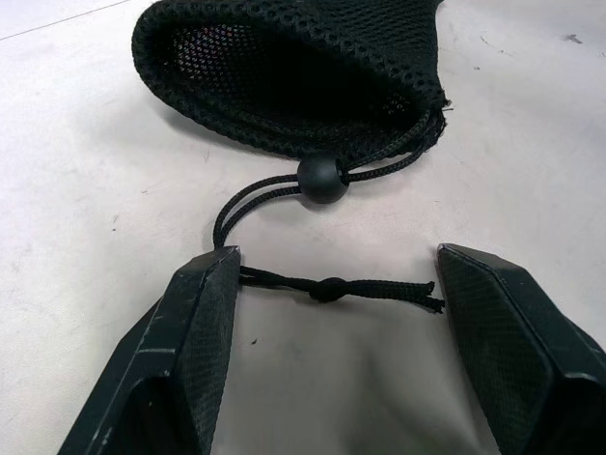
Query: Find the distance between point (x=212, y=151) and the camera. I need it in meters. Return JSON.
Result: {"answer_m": 0.135}
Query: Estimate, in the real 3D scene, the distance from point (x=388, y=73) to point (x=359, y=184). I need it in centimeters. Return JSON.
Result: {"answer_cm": 3.4}
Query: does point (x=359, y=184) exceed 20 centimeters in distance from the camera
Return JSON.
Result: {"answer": false}
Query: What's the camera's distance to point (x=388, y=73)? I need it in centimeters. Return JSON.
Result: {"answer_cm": 10.1}
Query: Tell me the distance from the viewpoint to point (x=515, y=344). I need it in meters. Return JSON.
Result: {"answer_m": 0.065}
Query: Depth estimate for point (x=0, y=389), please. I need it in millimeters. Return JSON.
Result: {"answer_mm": 85}
